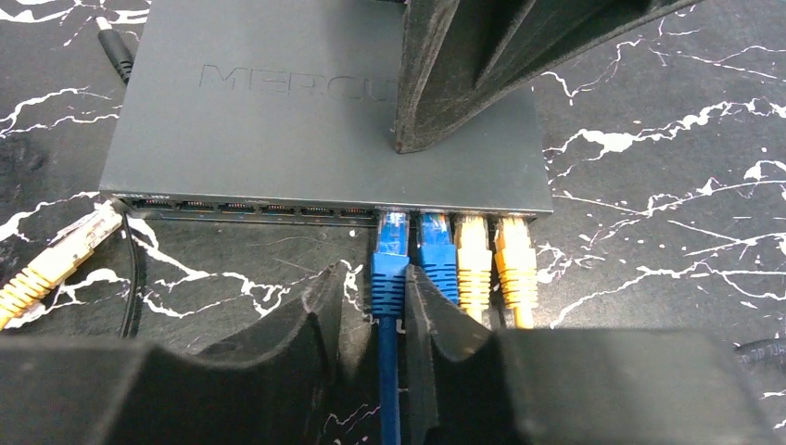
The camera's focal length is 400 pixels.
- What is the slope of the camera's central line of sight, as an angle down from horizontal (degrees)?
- 67 degrees
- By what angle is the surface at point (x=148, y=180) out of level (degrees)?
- 3 degrees
